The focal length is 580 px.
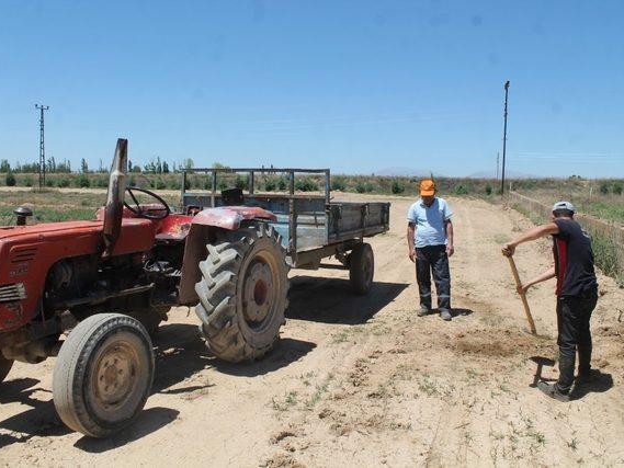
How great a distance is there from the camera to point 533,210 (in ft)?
82.3

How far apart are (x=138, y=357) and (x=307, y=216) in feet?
12.9

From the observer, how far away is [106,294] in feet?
15.2

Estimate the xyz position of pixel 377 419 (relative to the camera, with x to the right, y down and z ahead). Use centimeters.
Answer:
(48, 135, 427)

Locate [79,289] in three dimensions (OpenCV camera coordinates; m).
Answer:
(-1.79, 0.43, 4.48)

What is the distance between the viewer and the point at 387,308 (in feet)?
26.7

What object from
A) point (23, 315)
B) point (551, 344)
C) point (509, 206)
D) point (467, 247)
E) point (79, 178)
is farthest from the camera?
point (79, 178)

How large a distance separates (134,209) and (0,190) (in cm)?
6371

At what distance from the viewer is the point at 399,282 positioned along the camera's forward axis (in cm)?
1034

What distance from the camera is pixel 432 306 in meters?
8.27

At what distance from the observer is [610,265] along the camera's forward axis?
9461mm

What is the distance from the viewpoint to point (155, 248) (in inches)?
221

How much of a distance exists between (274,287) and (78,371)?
8.40 feet

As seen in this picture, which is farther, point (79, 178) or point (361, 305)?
point (79, 178)

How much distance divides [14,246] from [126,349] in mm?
1003

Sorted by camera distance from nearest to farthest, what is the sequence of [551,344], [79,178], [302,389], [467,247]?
[302,389] < [551,344] < [467,247] < [79,178]

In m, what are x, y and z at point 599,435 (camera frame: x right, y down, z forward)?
(1.99, 1.40, 4.06)

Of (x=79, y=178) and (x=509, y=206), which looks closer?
(x=509, y=206)

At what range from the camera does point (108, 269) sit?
4.85m

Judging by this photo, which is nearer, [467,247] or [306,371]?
[306,371]

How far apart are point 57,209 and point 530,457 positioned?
3090 centimetres

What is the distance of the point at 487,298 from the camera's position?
344 inches

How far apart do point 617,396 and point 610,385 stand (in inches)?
8.9
